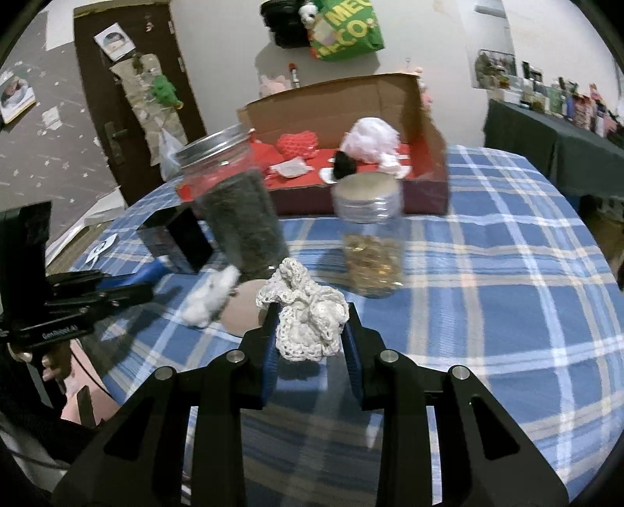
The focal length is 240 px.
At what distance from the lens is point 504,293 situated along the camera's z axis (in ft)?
0.417

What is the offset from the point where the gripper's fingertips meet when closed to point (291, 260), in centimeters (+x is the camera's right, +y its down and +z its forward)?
(-1.1, -3.0, 0.0)

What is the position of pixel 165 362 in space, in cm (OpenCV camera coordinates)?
(-11.7, 9.2, 15.4)

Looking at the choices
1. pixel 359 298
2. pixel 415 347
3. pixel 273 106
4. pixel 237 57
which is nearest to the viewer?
pixel 415 347

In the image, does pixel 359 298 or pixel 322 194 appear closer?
pixel 359 298

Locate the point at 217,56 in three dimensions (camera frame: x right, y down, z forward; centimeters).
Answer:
(-60.0, -125.3, 110.7)

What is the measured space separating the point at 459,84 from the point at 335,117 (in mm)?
1006

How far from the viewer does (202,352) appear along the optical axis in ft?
0.515

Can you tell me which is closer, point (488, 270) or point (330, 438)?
point (330, 438)

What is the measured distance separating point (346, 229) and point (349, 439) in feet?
0.395

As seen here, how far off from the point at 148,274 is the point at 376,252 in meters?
0.185

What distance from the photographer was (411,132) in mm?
383

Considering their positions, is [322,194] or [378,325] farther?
[322,194]

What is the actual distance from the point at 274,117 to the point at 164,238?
14.36 inches

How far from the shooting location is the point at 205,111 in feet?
4.676

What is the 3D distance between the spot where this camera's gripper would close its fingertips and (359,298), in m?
0.052

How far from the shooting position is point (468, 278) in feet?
0.490

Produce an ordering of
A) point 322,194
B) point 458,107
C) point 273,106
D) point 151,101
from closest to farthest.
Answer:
point 322,194, point 273,106, point 458,107, point 151,101

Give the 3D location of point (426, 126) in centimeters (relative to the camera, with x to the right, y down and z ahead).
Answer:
(16.9, -17.8, 28.8)

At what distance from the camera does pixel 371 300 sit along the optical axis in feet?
0.537

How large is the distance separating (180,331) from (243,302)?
0.067m

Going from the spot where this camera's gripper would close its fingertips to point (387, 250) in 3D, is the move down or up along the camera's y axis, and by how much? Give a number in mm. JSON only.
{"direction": "up", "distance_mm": 35}

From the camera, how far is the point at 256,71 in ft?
3.745

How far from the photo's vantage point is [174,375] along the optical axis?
0.214ft

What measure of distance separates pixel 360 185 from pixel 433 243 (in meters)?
0.099

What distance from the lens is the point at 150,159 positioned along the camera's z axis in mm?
1135

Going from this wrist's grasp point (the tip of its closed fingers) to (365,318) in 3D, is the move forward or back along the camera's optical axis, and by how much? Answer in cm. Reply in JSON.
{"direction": "forward", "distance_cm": 2.5}
